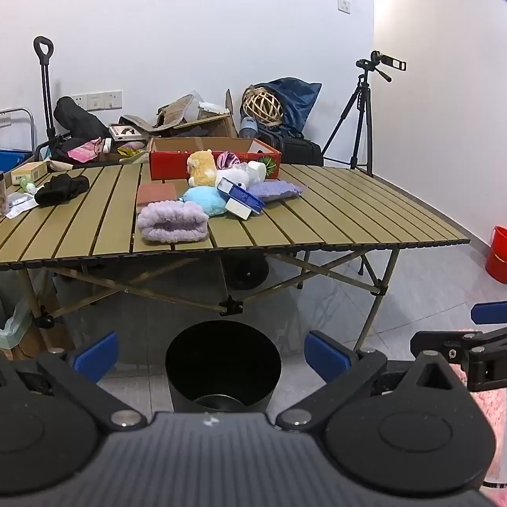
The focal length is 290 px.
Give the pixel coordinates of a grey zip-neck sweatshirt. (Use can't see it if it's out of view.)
can't see it
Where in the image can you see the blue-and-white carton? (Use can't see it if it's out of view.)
(240, 197)
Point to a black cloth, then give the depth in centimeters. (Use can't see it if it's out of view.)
(62, 188), 54.8 cm
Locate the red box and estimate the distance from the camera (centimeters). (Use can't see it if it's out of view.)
(169, 166), 67.7 cm
